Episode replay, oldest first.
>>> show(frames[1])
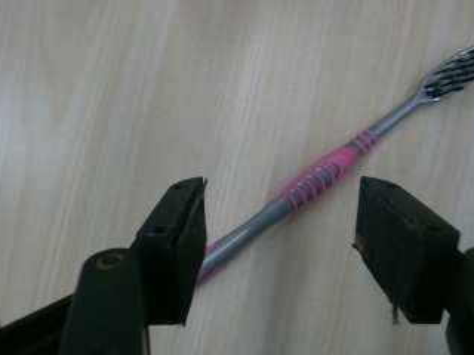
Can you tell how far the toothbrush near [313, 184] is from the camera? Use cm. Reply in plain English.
That's 13.5 cm.
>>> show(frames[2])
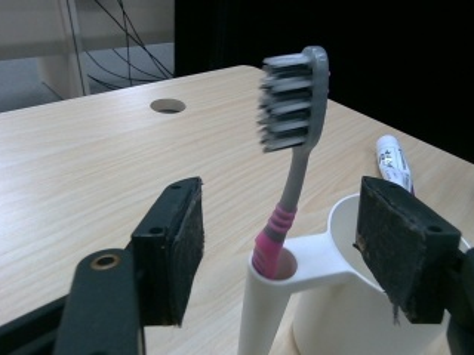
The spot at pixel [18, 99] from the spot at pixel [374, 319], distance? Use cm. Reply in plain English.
Best guess: 209.9 cm.
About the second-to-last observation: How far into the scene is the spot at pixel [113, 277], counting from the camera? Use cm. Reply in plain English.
Roughly 6.4 cm from the viewpoint.
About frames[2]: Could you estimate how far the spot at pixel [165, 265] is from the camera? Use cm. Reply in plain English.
Its depth is about 7.0 cm.
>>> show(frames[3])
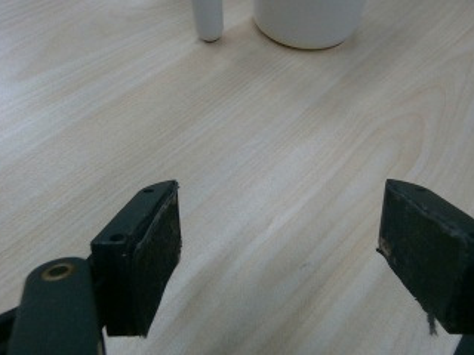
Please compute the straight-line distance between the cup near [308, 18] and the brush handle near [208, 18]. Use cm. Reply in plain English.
The distance is about 5.9 cm.
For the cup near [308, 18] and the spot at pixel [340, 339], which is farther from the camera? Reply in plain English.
The cup near [308, 18], it's more distant.
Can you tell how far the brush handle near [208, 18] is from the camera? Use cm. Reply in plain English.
It's roughly 19.1 cm from the lens.
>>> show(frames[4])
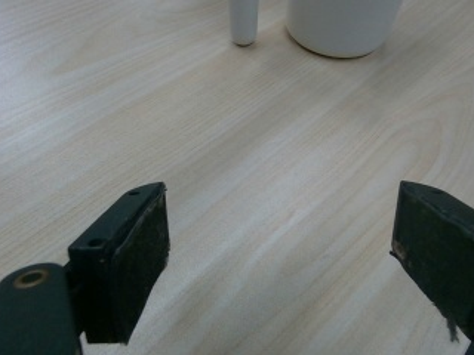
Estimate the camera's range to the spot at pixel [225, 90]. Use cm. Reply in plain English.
Looks like 19.1 cm.
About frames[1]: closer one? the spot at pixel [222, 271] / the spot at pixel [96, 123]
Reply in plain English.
It looks like the spot at pixel [222, 271] is nearer.
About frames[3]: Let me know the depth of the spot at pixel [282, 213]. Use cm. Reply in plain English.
That's 14.1 cm.
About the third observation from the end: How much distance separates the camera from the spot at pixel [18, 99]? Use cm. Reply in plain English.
That's 177.6 cm.
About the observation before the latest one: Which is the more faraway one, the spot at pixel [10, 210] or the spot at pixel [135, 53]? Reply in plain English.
The spot at pixel [135, 53] is more distant.
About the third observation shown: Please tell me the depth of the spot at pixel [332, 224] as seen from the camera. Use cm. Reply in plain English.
It's about 13.8 cm away.
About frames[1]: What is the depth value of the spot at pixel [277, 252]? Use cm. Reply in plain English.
About 14.5 cm from the camera.
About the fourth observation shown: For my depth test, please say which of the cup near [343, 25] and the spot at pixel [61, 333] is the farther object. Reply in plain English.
That's the cup near [343, 25].
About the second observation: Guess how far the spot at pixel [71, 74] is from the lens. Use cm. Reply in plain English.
The spot at pixel [71, 74] sits about 158.6 cm away.
